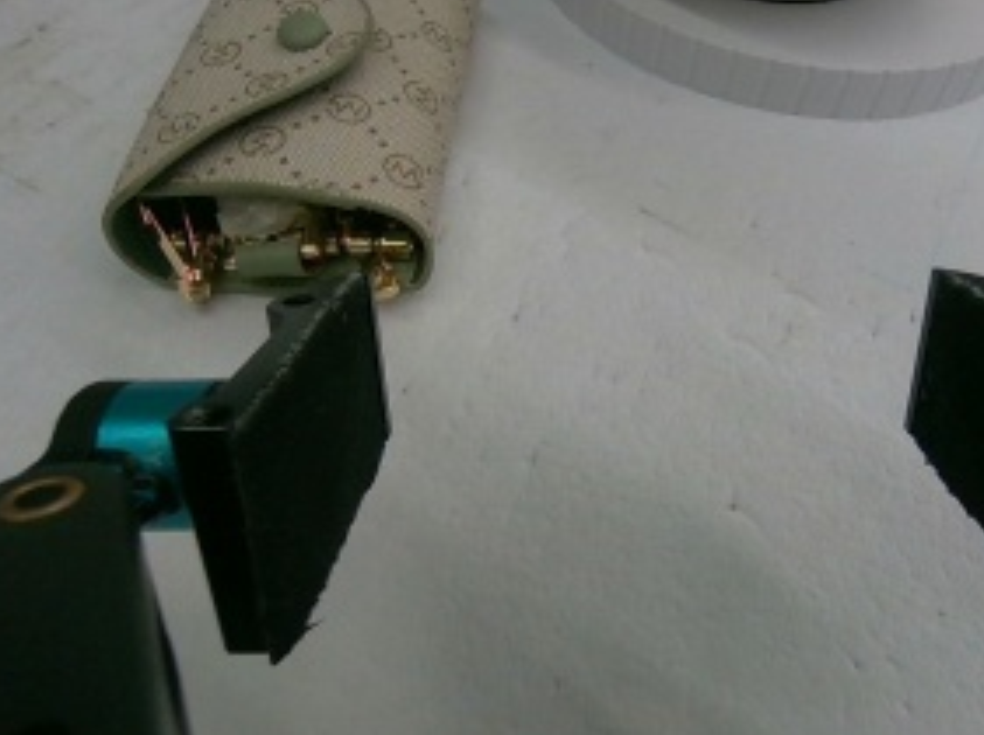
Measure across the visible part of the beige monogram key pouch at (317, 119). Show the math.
Real size: about 5.6 cm
Opposite edges: (163, 92), (445, 143)
Apparent size = sqrt((445 - 163)^2 + (143 - 92)^2) = 287 px
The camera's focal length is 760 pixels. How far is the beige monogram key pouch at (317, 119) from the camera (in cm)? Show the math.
Distance from the camera = focal length * real size / apparent size = 760 * 5.6 / 287 = 14.8 cm
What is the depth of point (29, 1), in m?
0.209
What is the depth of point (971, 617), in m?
0.130
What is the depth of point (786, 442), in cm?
14.7
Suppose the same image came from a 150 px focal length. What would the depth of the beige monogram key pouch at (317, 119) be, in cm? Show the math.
Distance from the camera = focal length * real size / apparent size = 150 * 5.6 / 287 = 2.9 cm
